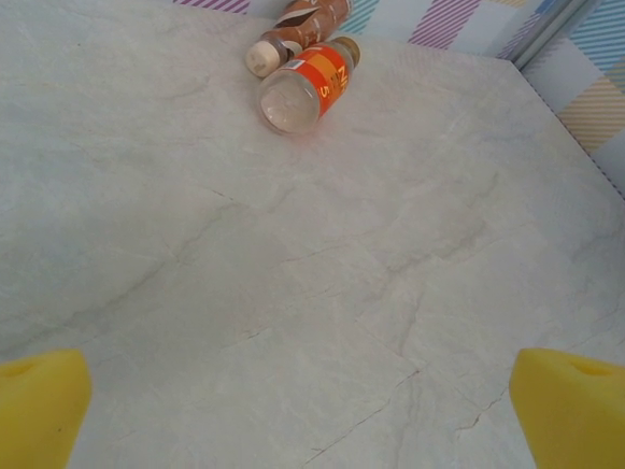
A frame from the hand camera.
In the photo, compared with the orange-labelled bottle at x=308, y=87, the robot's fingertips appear lower.
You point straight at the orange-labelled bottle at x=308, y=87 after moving 1.0 cm right and 1.1 cm up.
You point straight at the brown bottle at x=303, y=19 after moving 0.8 cm right and 6.0 cm up.
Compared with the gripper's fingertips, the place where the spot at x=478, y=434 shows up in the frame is lower.
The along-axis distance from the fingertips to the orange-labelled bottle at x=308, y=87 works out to 29.5 cm.
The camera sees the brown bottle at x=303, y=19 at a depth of 43.9 cm.
